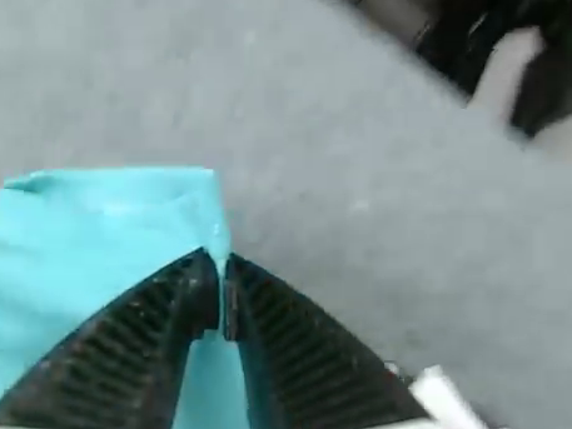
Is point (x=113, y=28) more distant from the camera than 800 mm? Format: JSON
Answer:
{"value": false}
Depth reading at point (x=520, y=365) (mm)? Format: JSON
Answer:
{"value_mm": 360}
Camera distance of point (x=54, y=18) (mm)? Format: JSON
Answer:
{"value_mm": 327}
